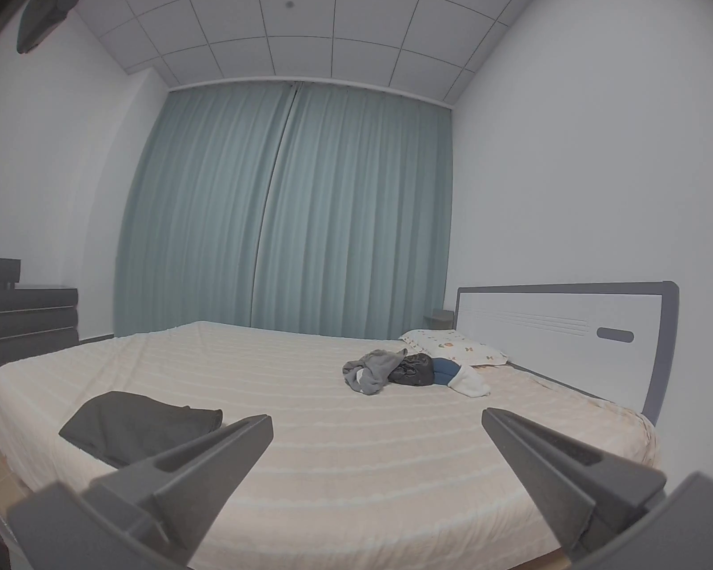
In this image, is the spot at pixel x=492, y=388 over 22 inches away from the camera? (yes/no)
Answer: Yes
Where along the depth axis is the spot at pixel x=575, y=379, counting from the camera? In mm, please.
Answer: 636 millimeters.
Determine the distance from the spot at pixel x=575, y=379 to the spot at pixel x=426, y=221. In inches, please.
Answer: About 67.7 inches apart.
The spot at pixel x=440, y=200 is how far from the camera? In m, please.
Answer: Somewhere near 2.064 meters.
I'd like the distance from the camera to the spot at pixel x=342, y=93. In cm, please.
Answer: Approximately 202.8 centimeters.
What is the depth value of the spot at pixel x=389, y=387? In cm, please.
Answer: Roughly 75.4 centimeters from the viewpoint.
